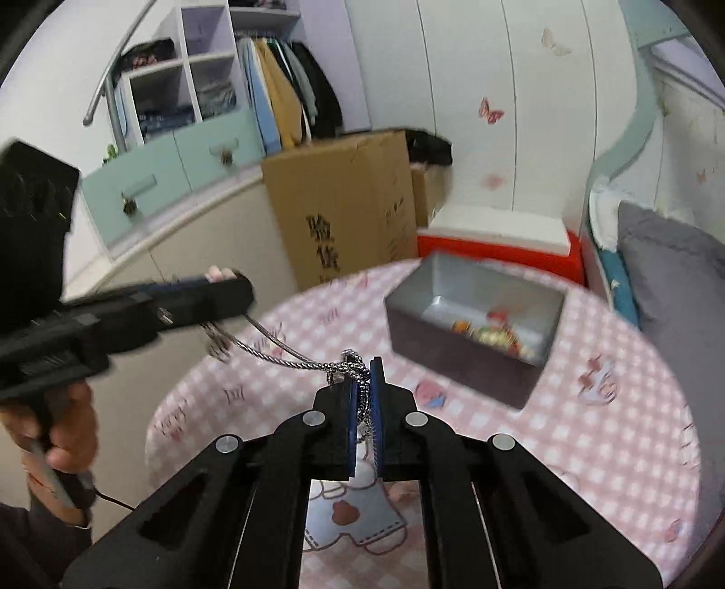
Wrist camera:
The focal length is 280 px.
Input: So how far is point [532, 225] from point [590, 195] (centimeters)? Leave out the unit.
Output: 34.4
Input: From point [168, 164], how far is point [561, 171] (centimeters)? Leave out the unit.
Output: 156.8
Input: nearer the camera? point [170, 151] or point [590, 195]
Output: point [170, 151]
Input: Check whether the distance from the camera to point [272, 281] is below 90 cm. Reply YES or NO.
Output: NO
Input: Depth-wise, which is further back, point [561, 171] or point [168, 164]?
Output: point [561, 171]
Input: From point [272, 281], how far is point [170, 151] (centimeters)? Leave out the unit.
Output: 65.7
